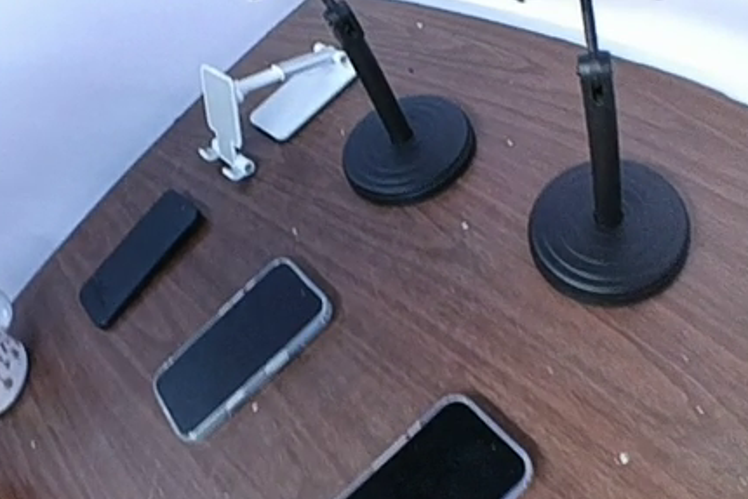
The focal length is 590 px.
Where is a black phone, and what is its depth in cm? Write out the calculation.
Position in the image: (162, 230)
Edges: (89, 313), (189, 200)
Apparent span = sqrt((189 - 89)^2 + (313 - 200)^2) = 151 px
Real span ≈ 14.7 cm
Distance = focal length * real span / apparent span = 590 * 14.7 / 151 = 57.4 cm
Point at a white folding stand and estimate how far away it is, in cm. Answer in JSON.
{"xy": [310, 79], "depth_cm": 57.6}
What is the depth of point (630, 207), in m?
0.347
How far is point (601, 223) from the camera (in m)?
0.348
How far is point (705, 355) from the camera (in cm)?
29.8
